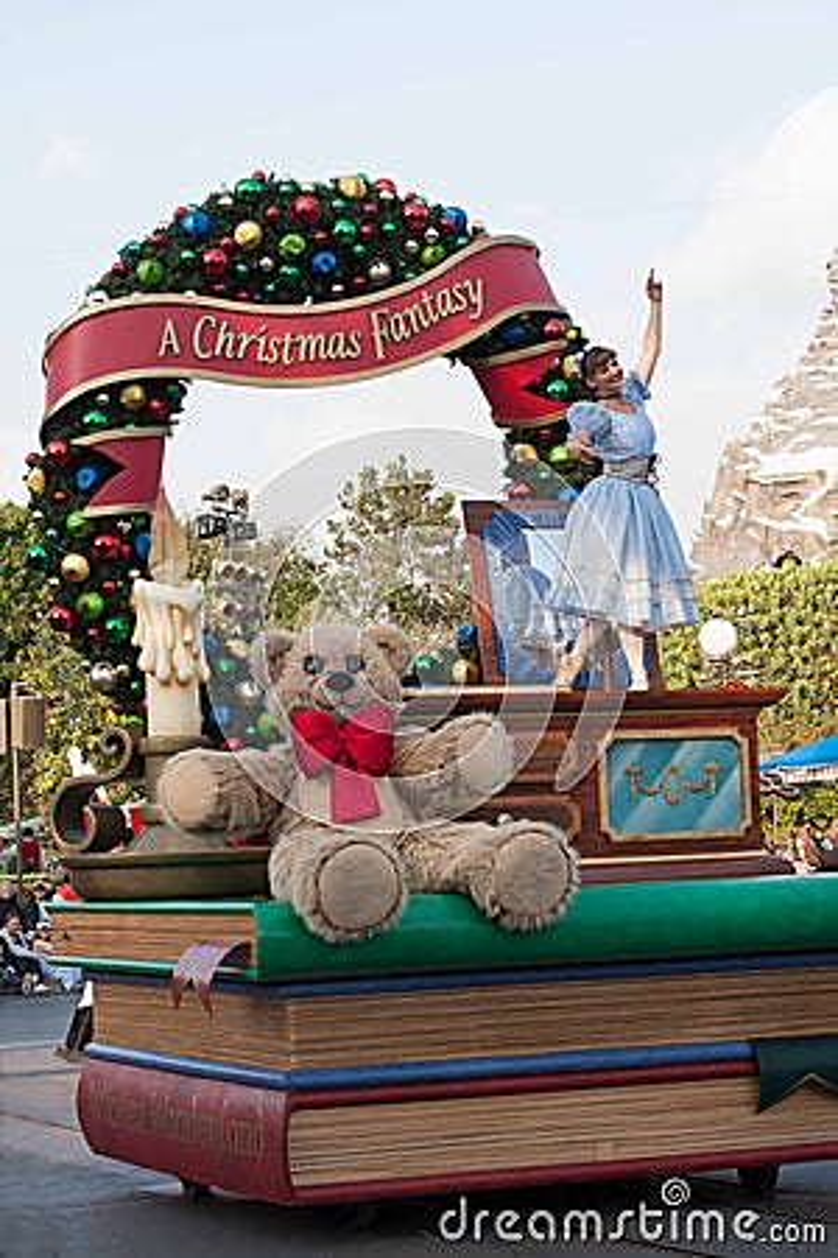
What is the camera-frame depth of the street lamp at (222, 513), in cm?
790.6
